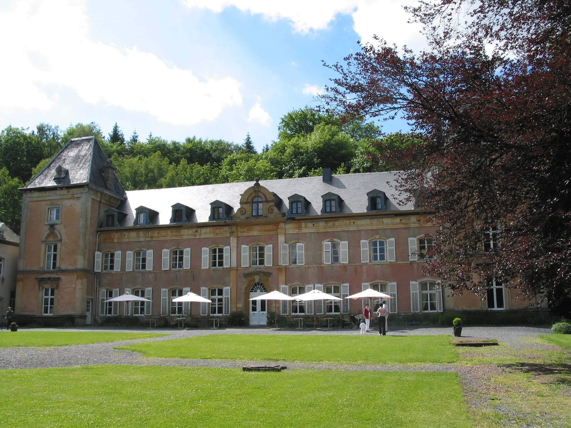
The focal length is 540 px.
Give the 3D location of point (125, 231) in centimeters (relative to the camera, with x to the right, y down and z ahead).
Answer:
(-1062, 117, 3600)

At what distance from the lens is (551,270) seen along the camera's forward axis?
34.1 feet

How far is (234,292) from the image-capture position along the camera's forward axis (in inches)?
1316

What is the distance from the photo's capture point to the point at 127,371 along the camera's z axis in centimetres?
1127

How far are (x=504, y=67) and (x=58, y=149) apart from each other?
58.9 m

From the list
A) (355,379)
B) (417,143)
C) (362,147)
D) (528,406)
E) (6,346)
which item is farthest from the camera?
(362,147)

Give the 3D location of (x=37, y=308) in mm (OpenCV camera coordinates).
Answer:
(-15945, 6075, 34938)

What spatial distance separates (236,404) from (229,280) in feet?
85.4

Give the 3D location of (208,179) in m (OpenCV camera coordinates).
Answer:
(-8.27, -3.71, 58.03)

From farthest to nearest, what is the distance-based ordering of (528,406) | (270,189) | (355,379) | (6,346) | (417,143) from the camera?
(270,189) > (6,346) > (417,143) > (355,379) > (528,406)

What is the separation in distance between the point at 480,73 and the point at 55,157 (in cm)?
3489

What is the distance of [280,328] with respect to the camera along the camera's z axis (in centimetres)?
2947

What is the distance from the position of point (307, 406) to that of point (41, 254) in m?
32.6

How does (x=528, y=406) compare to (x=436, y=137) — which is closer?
(x=528, y=406)

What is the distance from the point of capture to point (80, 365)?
12.6 metres

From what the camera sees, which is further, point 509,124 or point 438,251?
point 438,251

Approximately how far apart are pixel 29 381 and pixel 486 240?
10.3 metres

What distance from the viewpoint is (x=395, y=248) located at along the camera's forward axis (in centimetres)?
3144

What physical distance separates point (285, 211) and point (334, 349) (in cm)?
1879

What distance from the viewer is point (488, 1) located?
1035cm

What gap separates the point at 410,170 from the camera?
12.8 metres

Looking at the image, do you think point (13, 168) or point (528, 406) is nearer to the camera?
point (528, 406)

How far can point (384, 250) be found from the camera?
1246 inches
